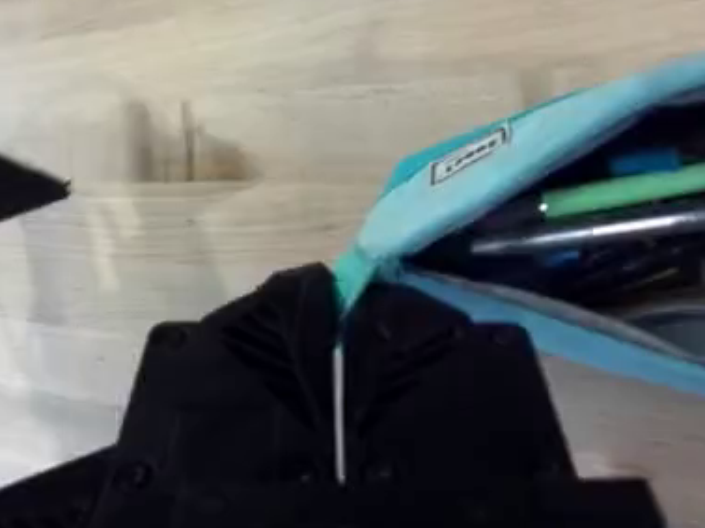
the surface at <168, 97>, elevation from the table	0.0 inches.
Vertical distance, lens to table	11.9 inches.
